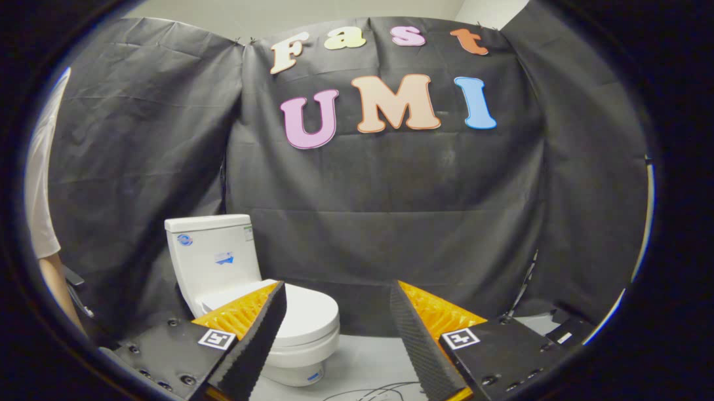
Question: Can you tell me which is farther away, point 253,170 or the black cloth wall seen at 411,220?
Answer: Point 253,170 is the more distant one.

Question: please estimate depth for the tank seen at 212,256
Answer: Roughly 61.8 cm from the viewpoint.

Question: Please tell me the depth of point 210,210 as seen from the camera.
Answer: It's 86.7 cm away.

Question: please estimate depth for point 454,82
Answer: Roughly 73.5 cm.

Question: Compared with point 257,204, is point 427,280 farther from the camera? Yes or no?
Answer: no

